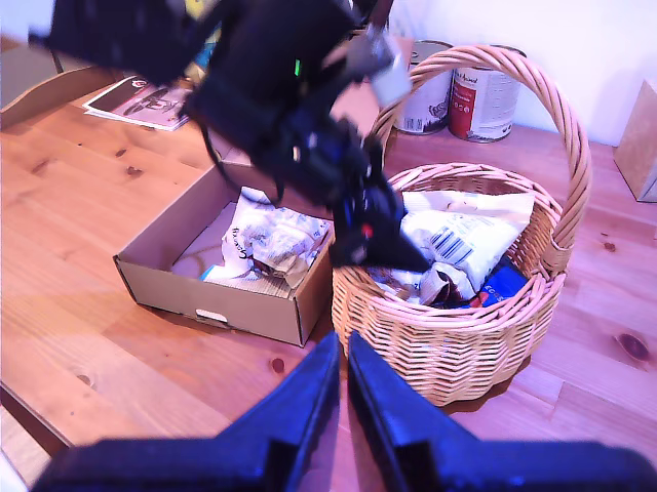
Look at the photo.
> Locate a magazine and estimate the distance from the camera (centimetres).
column 145, row 100, 91 centimeters
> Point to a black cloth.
I can't find the black cloth in this picture.
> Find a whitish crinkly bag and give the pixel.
column 272, row 236
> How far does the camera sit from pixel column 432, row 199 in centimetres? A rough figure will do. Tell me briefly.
42 centimeters or so.
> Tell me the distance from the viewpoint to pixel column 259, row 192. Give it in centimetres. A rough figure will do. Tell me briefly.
It's roughly 57 centimeters from the lens.
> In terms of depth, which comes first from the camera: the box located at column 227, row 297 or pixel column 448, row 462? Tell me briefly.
The closer one is pixel column 448, row 462.
